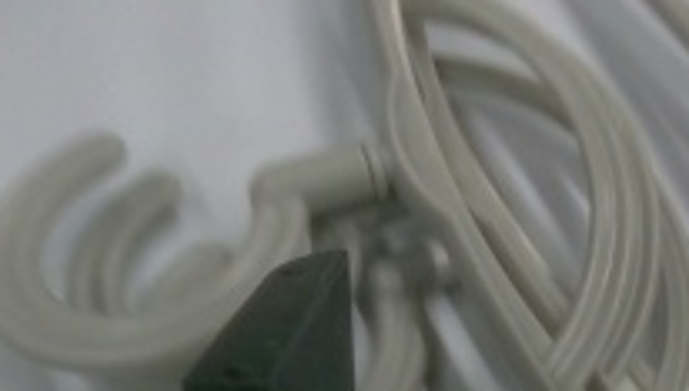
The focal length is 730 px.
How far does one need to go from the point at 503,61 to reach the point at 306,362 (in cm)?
16.6

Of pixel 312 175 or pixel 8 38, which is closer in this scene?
pixel 312 175

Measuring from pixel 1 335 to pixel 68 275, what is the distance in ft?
0.062

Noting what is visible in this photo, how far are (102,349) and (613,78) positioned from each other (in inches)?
6.41

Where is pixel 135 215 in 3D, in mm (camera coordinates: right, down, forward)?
(-50, 5, 191)

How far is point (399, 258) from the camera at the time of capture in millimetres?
174

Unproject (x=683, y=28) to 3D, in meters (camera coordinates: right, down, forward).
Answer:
(0.113, -0.056, 0.231)

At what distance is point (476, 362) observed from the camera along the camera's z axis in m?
0.167

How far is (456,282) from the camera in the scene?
0.175m

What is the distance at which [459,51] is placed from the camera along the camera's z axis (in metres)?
0.226

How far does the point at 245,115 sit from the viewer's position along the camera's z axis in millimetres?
210

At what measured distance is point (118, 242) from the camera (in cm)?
18.7

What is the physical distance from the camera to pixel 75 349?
0.168m

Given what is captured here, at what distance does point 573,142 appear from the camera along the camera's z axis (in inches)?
8.12

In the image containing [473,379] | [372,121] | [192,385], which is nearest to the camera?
[192,385]

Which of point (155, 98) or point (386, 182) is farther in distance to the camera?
point (155, 98)

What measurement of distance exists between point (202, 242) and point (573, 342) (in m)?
0.093

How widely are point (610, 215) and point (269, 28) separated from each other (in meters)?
0.117

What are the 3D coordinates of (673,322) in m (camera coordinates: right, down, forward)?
(0.081, 0.031, 0.167)

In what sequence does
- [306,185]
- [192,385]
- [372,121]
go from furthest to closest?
[372,121]
[306,185]
[192,385]

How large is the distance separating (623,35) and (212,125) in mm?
134

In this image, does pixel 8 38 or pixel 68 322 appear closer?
pixel 68 322

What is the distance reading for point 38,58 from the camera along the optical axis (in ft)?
0.725
